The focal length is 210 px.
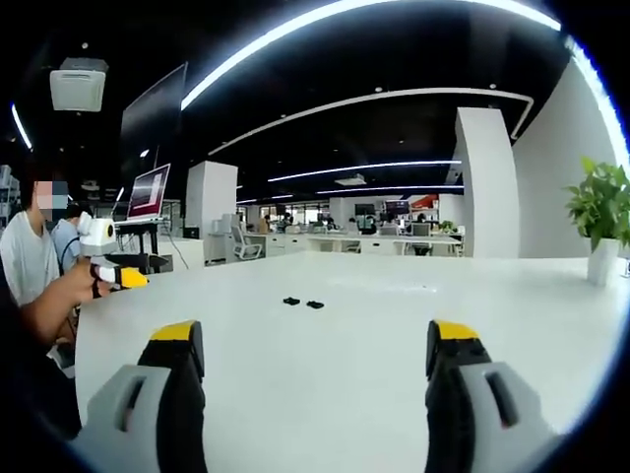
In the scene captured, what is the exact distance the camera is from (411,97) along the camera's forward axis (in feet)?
6.576

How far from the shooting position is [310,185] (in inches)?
195.00

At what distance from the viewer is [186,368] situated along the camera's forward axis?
0.061 m

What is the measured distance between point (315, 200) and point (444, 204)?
323.8 cm

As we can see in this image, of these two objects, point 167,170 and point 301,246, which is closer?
point 167,170

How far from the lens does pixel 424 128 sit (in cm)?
262.5

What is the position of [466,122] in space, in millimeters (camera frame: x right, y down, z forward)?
(1686, -1270, 1608)

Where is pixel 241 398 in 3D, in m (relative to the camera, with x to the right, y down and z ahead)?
(-0.062, 0.138, 0.131)

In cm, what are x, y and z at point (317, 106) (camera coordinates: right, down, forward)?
(4.5, -181.8, 253.1)

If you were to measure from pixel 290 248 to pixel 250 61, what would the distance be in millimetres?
2551

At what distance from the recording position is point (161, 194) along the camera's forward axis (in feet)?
2.282

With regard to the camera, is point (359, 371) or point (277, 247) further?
point (277, 247)

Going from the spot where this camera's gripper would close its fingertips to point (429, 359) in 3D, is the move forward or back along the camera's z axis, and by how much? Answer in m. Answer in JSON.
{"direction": "back", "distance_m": 0.046}

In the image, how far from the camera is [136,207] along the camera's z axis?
745 mm

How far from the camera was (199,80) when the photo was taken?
1.665 metres

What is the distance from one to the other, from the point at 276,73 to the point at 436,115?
7.251 ft

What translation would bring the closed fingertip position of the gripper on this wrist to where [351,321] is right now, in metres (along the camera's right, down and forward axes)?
(0.046, 0.074, 0.171)

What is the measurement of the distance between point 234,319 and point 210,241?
476.3 centimetres

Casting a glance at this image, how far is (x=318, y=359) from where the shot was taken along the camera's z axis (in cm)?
20.3

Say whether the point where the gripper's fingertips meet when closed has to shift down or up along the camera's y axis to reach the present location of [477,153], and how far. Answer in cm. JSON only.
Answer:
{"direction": "up", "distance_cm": 95.1}

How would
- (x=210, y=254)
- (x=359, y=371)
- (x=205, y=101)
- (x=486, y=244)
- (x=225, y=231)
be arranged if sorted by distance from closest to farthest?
1. (x=359, y=371)
2. (x=486, y=244)
3. (x=205, y=101)
4. (x=225, y=231)
5. (x=210, y=254)

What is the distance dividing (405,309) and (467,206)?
7.897 feet

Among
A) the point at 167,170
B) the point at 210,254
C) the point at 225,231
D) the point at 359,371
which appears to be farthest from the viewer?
the point at 210,254

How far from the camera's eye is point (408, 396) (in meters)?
0.128

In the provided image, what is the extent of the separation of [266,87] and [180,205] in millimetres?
4207

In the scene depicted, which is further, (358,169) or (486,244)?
(358,169)

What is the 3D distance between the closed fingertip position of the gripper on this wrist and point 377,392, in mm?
94
